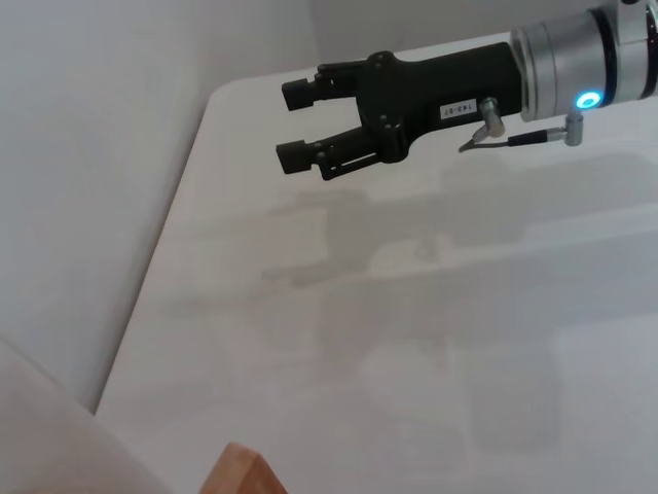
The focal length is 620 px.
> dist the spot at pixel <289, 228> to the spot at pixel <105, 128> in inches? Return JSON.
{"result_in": 6.5}
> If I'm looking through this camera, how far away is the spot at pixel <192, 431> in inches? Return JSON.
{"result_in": 16.0}
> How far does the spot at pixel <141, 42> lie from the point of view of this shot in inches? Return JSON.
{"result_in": 21.8}
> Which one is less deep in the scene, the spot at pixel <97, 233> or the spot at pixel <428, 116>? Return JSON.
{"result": "spot at pixel <428, 116>"}
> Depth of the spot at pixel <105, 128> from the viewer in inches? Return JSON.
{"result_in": 19.5}
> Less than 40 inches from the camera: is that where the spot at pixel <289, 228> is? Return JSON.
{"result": true}
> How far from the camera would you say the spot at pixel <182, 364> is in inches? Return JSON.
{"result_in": 17.5}
